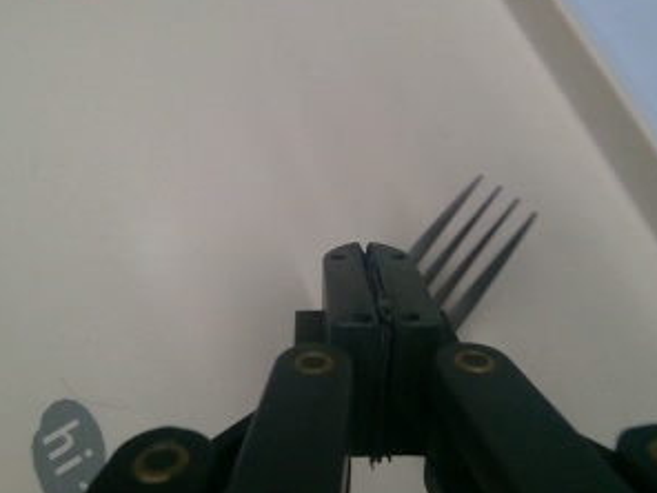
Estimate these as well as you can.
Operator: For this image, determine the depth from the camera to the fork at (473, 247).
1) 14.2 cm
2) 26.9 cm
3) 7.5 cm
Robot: 1
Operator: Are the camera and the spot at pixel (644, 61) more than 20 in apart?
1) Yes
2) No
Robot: 2
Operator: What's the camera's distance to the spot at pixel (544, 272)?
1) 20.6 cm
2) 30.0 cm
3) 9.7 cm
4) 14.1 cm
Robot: 4
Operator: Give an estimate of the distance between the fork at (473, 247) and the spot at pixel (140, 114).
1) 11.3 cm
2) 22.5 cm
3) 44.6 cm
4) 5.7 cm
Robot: 1
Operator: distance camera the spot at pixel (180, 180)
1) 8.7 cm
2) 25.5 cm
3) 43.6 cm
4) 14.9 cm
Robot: 4
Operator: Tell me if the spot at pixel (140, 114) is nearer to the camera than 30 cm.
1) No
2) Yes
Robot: 2
